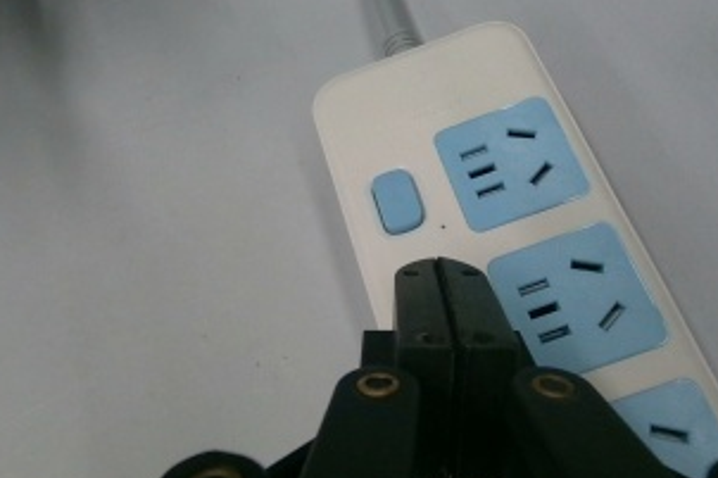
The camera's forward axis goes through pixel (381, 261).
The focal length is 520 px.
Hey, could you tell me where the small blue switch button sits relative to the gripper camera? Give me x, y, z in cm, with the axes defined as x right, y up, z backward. (0.4, 2.0, -14.4)
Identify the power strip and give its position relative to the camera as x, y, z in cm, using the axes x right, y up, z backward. (2.5, 2.1, -14.1)
